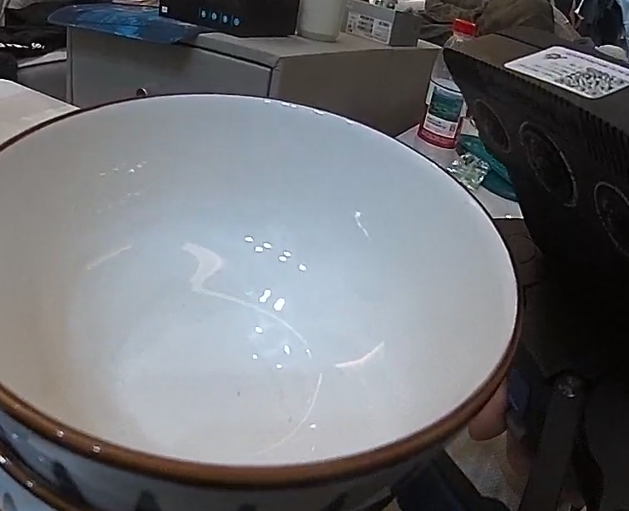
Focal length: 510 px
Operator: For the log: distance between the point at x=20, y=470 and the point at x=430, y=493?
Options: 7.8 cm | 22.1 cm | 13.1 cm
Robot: 7.8 cm
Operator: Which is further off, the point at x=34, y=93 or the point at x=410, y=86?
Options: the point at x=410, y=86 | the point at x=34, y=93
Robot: the point at x=410, y=86
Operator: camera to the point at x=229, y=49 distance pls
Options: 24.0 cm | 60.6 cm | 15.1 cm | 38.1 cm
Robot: 60.6 cm
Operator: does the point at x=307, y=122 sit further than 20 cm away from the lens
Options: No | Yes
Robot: No
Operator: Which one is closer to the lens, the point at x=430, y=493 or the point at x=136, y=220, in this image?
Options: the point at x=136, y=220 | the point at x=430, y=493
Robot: the point at x=430, y=493
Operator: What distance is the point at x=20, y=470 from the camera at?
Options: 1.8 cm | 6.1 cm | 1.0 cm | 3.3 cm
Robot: 6.1 cm
